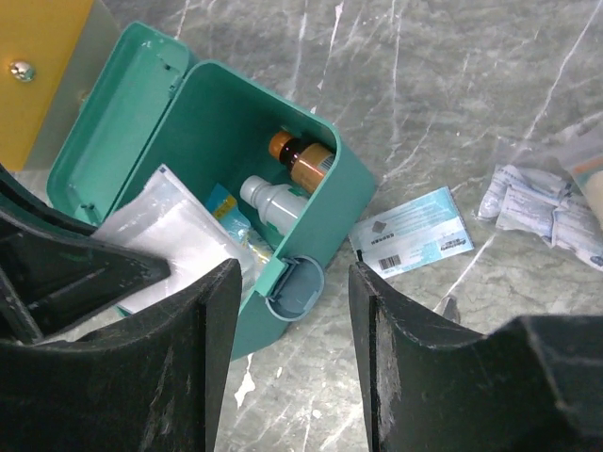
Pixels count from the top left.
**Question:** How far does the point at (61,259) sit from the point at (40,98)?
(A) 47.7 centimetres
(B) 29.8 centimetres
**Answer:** (B)

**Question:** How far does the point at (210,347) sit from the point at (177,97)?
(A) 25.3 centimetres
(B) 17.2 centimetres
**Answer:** (A)

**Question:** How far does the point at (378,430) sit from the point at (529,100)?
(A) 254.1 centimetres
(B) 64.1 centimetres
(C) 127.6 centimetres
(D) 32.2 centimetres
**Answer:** (D)

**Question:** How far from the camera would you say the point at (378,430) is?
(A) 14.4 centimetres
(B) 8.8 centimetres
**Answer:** (B)

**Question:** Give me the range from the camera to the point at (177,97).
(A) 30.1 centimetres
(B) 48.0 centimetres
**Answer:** (A)

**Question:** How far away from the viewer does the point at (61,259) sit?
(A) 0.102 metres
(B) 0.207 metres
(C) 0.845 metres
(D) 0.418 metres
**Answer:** (B)

